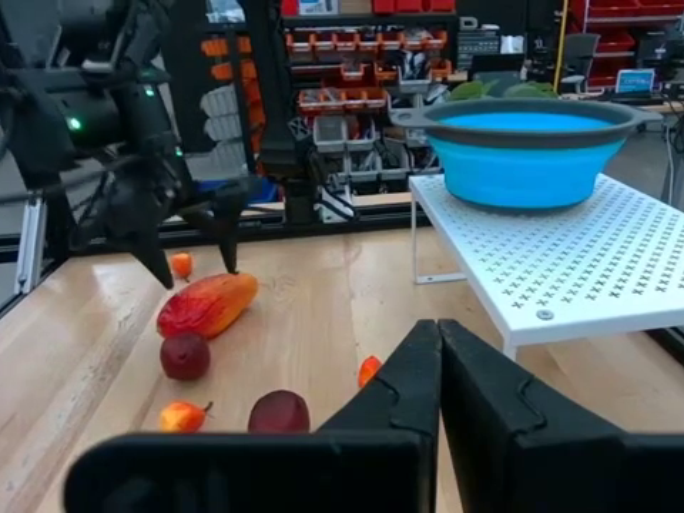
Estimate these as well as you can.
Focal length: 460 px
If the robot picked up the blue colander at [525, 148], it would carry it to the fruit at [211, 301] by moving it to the left in the frame.
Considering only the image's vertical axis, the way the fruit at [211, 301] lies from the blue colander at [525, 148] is down.
